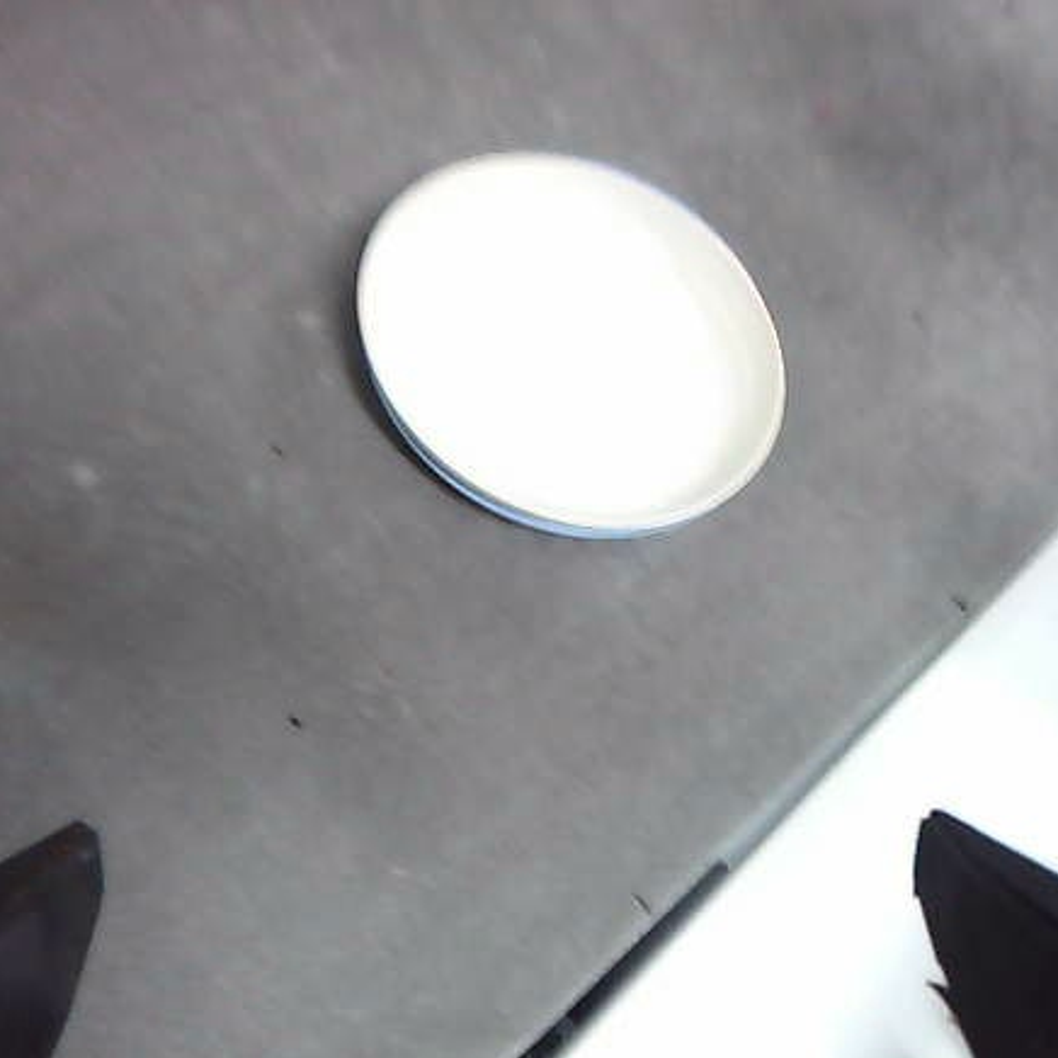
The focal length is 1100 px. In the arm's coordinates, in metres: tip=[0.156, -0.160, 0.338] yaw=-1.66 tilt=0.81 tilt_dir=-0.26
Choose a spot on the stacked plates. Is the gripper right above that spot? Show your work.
Stacked plates: pixel (569, 340)
Where the gripper would land: (368, 1027)
Error right in the image: about 0.078 m
Error up in the image: about 0.304 m
Image right, in the arm's axes = (cos(yaw), sin(yaw)) = (cos(-1.66), sin(-1.66)) = (-0.089, -0.996)
Image up, in the arm's axes = (-sin(yaw), cos(yaw)) = (0.996, -0.089)
Move = error right * image right + error up * image up = 0.078 * (-0.089, -0.996) + 0.304 * (0.996, -0.089) = (0.296, -0.105) m
Goal = tip + move = (0.156, -0.160) + (0.296, -0.105) = (0.452, -0.265) m
Distance to move = sqrt(0.296^2 + (-0.105)^2) = 0.314 m
Lined up (within 0.02 m)? 0.314 >= 0.02, so no
